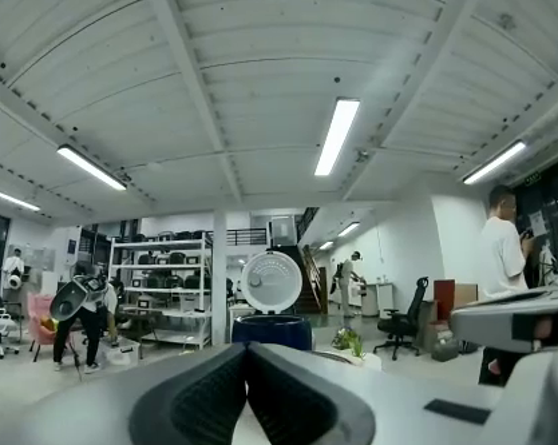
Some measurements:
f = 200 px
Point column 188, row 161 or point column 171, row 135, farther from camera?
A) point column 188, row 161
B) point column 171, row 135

A

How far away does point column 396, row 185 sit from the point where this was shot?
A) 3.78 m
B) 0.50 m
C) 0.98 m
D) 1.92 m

A

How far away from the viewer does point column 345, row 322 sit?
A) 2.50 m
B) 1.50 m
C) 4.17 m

C

